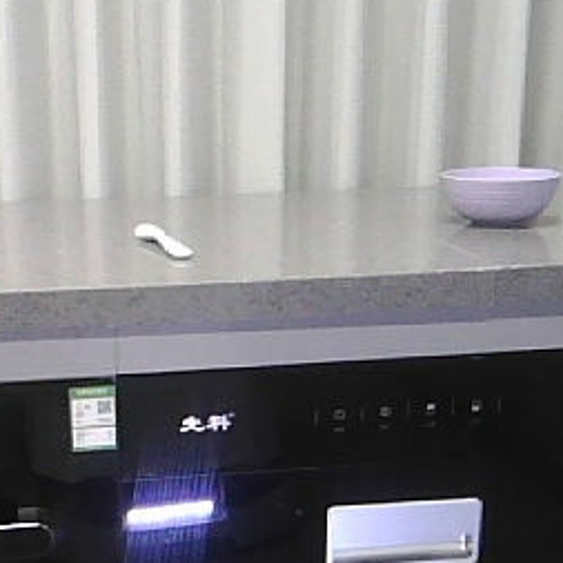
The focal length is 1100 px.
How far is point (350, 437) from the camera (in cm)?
110.8
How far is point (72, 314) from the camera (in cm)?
102.5
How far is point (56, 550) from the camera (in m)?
1.099
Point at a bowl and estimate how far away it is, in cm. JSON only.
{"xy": [497, 196], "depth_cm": 124.9}
